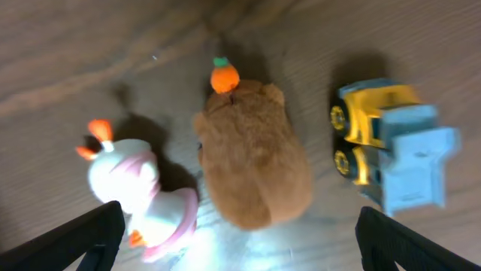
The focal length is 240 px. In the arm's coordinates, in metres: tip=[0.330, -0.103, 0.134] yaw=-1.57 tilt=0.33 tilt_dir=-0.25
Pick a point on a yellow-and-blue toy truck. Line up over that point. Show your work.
Yellow-and-blue toy truck: pixel (391, 150)
Where the gripper would land: (229, 175)
Error right in the picture ≈ 0.114 m
Error up in the picture ≈ 0.015 m
Picture right, in the arm's axes = (cos(yaw), sin(yaw)) = (cos(-1.57), sin(-1.57)) = (0.001, -1.000)
Picture up, in the arm's axes = (-sin(yaw), cos(yaw)) = (1.000, 0.001)
Move = error right * picture right + error up * picture up = 0.114 * (0.001, -1.000) + 0.015 * (1.000, 0.001) = (0.015, -0.114) m
New position = tip + move = (0.330, -0.103) + (0.015, -0.114) = (0.345, -0.217) m
Distance to move = sqrt(0.015^2 + (-0.114)^2) = 0.115 m
Lined up before the move (within 0.02 m)? 0.115 >= 0.02, so no
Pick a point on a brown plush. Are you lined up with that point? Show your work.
Brown plush: pixel (254, 162)
Where the gripper would land: (229, 175)
Error right in the picture ≈ 0.015 m
Error up in the picture ≈ 0.009 m
Picture right, in the arm's axes = (cos(yaw), sin(yaw)) = (cos(-1.57), sin(-1.57)) = (0.001, -1.000)
Picture up, in the arm's axes = (-sin(yaw), cos(yaw)) = (1.000, 0.001)
Move = error right * picture right + error up * picture up = 0.015 * (0.001, -1.000) + 0.009 * (1.000, 0.001) = (0.009, -0.015) m
New position = tip + move = (0.330, -0.103) + (0.009, -0.015) = (0.339, -0.118) m
Distance to move = sqrt(0.009^2 + (-0.015)^2) = 0.017 m
Lined up (within 0.02 m)? 0.017 < 0.02, so yes
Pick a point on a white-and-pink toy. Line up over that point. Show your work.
White-and-pink toy: pixel (139, 191)
Where the gripper would land: (229, 175)
Error right in the picture ≈ -0.070 m
Error up in the picture ≈ -0.022 m
Picture right, in the arm's axes = (cos(yaw), sin(yaw)) = (cos(-1.57), sin(-1.57)) = (0.001, -1.000)
Picture up, in the arm's axes = (-sin(yaw), cos(yaw)) = (1.000, 0.001)
Move = error right * picture right + error up * picture up = -0.070 * (0.001, -1.000) + (-0.022) * (1.000, 0.001) = (-0.022, 0.070) m
New position = tip + move = (0.330, -0.103) + (-0.022, 0.070) = (0.308, -0.033) m
Distance to move = sqrt((-0.022)^2 + 0.070^2) = 0.073 m
Lined up before the move (within 0.02 m)? 0.073 >= 0.02, so no
